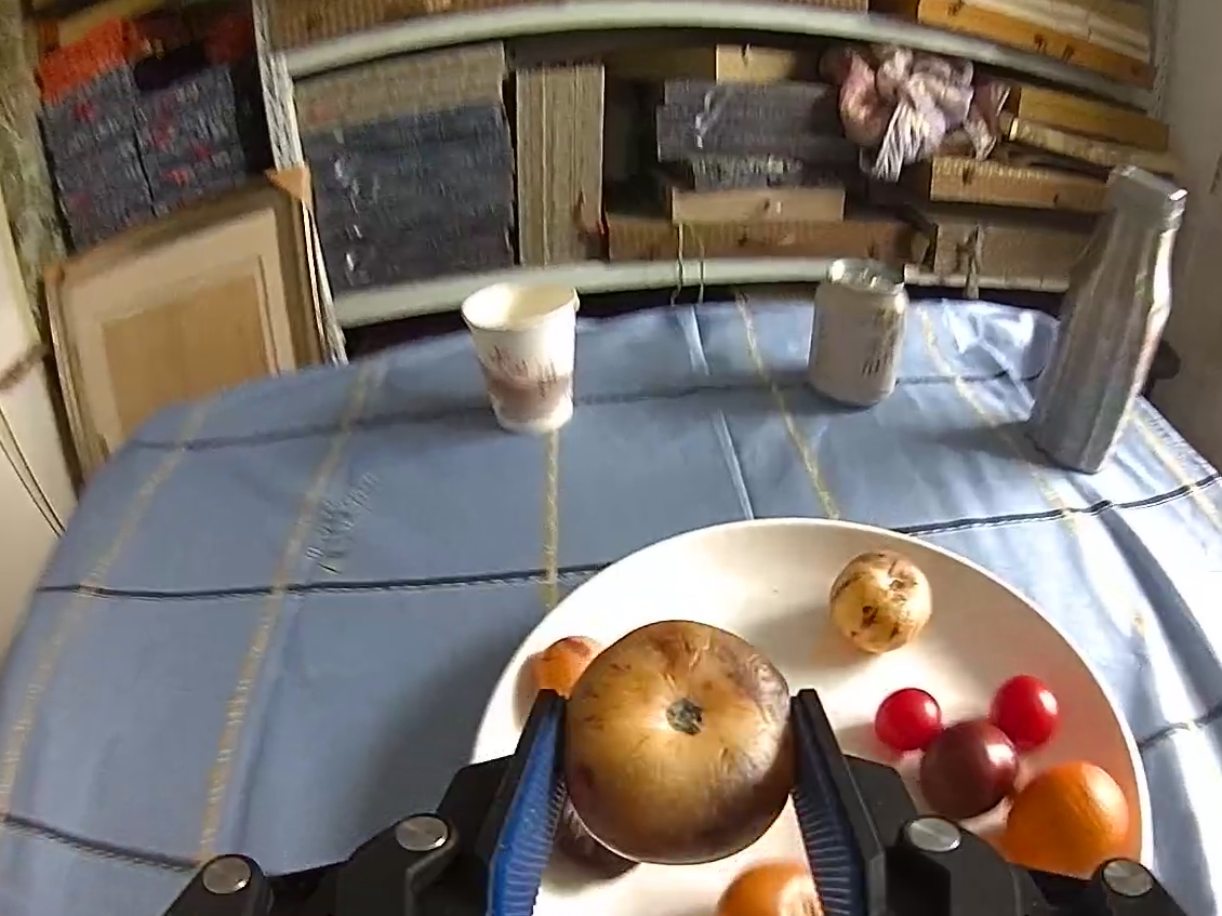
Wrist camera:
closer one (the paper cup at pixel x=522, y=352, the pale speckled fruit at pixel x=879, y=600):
The pale speckled fruit
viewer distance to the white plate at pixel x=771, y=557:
0.306 meters
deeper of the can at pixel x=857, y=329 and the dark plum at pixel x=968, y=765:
The can
